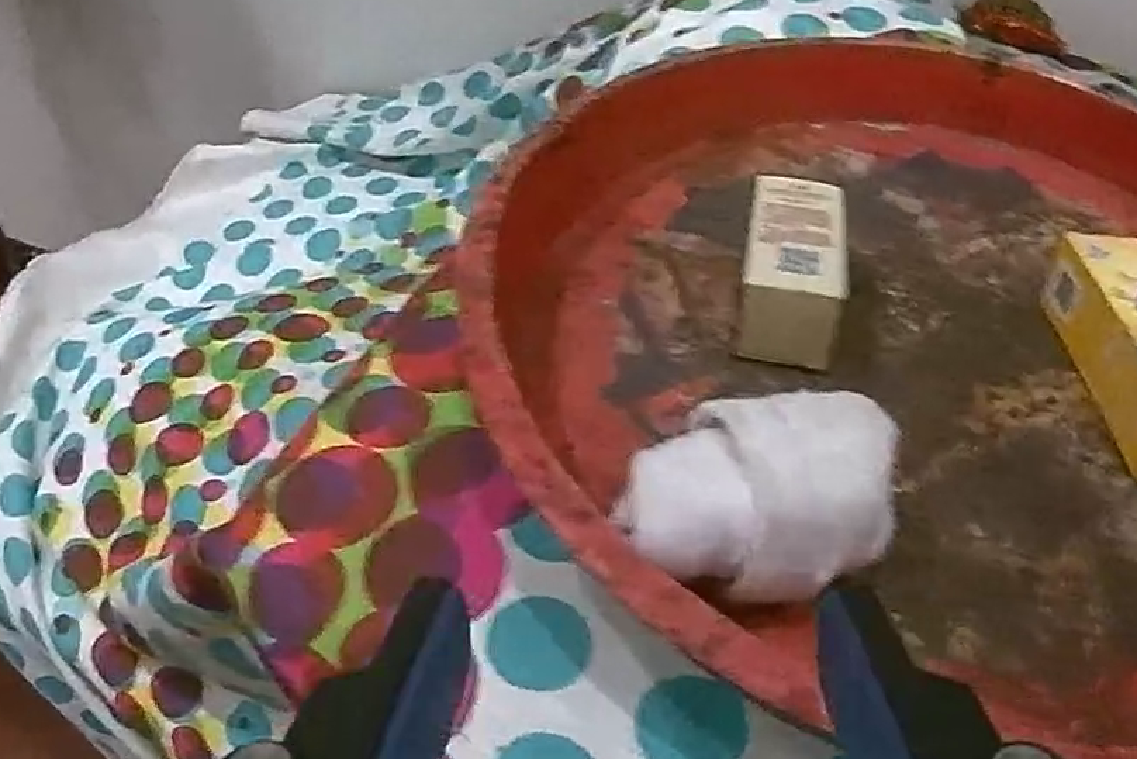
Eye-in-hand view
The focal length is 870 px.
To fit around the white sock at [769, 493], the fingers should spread 0.061 meters.
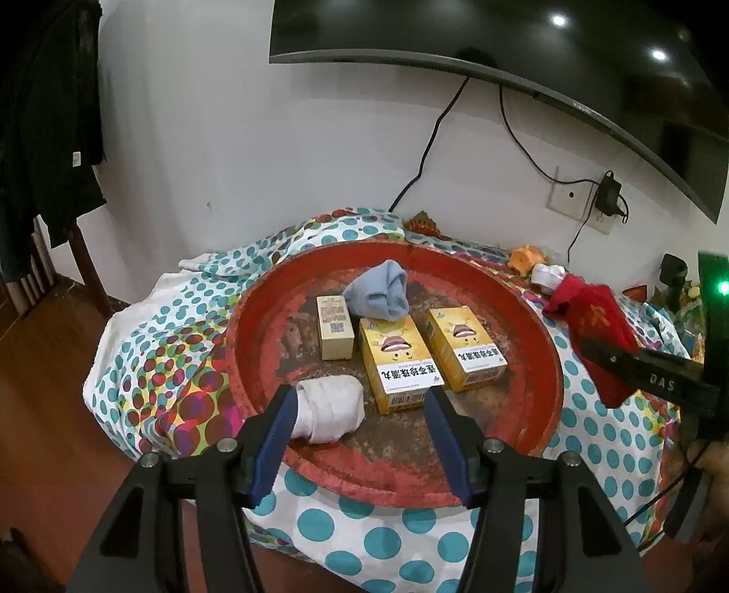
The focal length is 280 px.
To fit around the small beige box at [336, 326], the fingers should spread 0.030 meters.
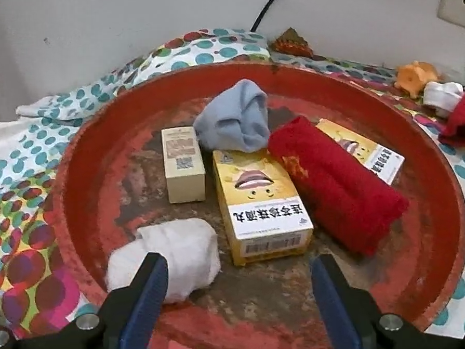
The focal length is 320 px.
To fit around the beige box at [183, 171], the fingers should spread 0.030 meters.
